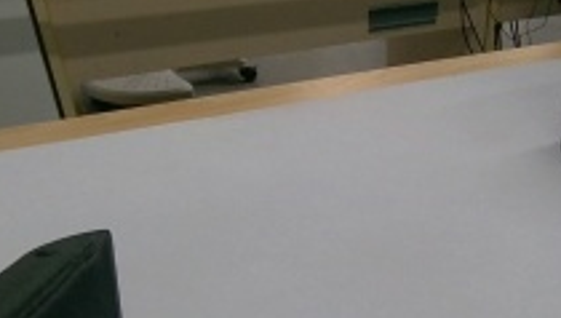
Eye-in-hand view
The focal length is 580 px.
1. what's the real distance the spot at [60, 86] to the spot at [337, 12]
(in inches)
27.6 in
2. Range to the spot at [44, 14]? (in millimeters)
1323 mm
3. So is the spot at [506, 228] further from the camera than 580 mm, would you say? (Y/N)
N
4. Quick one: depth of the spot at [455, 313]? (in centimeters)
22.9 cm
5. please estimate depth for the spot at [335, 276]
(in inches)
10.1 in
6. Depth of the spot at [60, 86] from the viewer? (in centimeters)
137.3 cm
